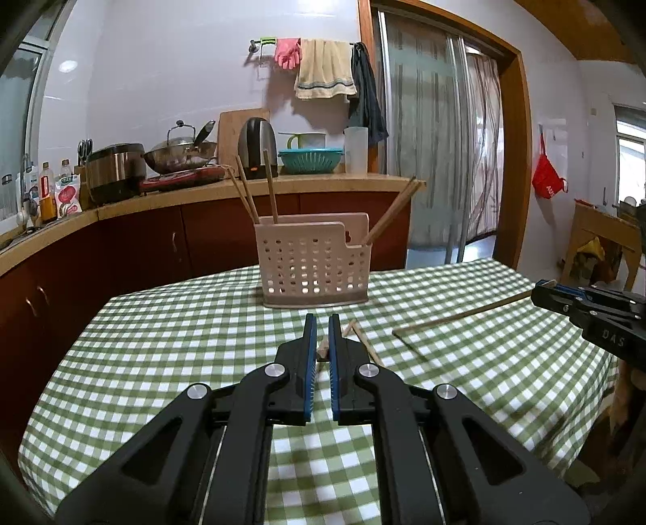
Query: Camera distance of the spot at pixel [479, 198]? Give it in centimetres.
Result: Roughly 174.3 cm from the viewpoint.
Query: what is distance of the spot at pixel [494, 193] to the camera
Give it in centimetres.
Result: That's 176.8 cm.
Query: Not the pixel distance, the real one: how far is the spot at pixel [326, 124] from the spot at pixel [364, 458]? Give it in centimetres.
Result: Looks like 130.5 cm.
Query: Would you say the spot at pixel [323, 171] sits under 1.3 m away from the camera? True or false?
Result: True.
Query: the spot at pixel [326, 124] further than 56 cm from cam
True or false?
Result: True.
